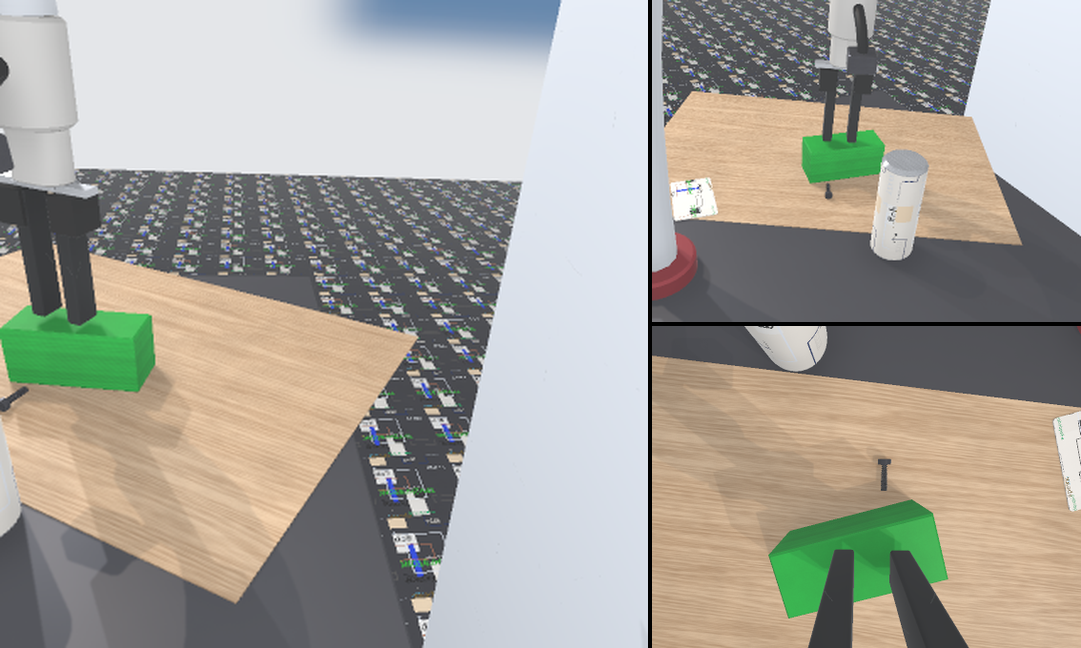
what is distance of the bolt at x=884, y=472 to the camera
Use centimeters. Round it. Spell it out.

nineteen centimetres

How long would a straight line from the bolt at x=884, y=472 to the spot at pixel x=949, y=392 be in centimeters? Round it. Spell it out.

nine centimetres

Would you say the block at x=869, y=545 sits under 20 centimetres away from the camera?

yes

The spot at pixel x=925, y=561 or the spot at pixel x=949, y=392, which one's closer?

the spot at pixel x=925, y=561

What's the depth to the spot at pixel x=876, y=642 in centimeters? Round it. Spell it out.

twenty-two centimetres

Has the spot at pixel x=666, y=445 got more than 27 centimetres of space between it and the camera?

no

